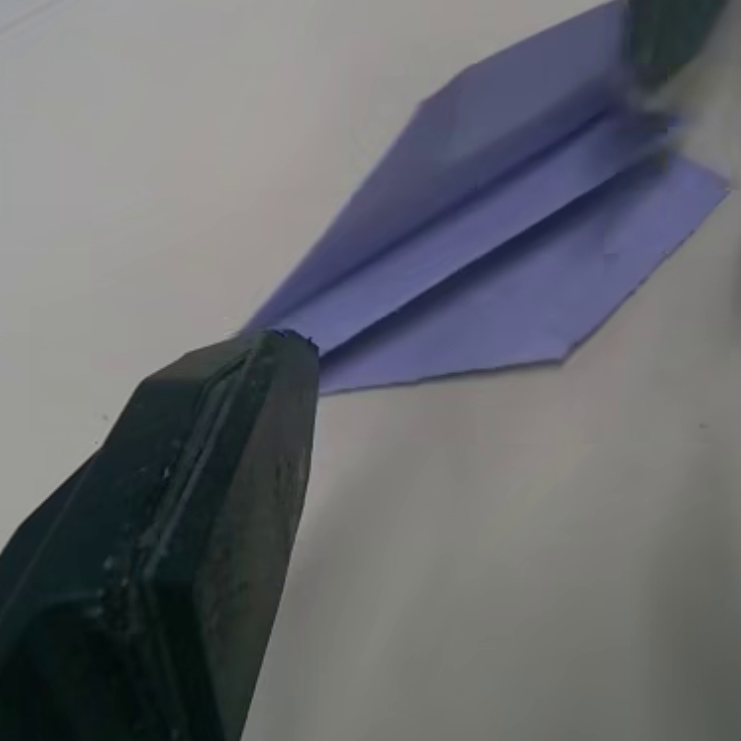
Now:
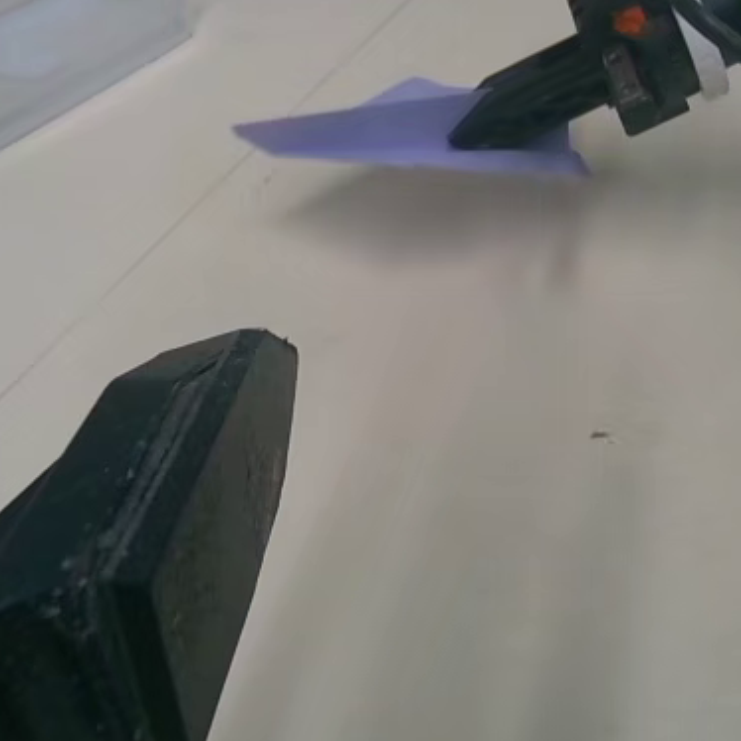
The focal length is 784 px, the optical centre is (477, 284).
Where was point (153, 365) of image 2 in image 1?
on the gripper
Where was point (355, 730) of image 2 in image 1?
[282, 285]
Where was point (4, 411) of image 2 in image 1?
[60, 24]
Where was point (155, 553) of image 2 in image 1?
on the gripper
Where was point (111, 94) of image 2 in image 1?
out of view
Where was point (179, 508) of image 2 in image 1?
on the gripper
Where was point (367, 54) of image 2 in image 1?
out of view
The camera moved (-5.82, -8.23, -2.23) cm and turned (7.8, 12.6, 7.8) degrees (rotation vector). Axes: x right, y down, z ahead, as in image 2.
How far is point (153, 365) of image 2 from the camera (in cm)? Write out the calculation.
Match in image 1: it moves with the camera, so can't triangulate
Estimated depth ~ 7.8 cm
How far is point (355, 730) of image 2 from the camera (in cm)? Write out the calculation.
Match in image 1: (282, 285)
Lens distortion: small
Without the rotation = (282, 285) rotated by (-7.8, -12.6, -7.8) degrees = (91, 439)
Shift in y = 439 - 730 = -291 px
Pixels from centre = 439 - 284 = 155 px
Depth = (focal length * move down - pixels from centre * move ahead) / shift = (784 * (-8.23) - 155 * (-2.23)) / (-291) = (-6452.32 - (-345.65)) / (-291) = -6106.67 / (-291) = 21.0 cm
